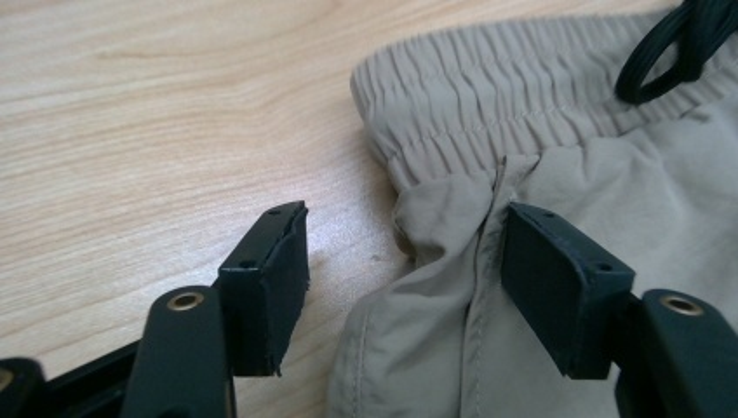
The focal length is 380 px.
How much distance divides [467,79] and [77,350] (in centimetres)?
14.1

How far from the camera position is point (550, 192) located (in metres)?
0.109

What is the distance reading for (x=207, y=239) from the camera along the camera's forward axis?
116mm

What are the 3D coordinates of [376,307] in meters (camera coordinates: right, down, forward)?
(0.002, 0.022, 0.087)

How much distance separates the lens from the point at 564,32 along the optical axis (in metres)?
0.145

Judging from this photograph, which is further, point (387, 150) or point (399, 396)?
point (387, 150)

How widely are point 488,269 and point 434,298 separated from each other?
17mm

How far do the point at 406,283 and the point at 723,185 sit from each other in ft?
0.349

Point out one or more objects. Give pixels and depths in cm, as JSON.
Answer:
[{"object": "elastic waistband", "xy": [486, 96], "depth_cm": 12.4}]

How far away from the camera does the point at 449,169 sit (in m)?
0.110

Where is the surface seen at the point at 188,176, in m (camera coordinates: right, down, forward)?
(-0.060, -0.011, 0.125)

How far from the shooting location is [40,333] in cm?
10.3

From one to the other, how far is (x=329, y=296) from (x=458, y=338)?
38 mm

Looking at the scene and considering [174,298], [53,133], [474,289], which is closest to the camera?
[174,298]

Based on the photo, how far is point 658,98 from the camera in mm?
138

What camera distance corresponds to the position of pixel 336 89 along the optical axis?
0.465 ft

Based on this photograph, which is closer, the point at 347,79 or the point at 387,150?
the point at 387,150

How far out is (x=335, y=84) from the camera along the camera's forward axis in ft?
0.469
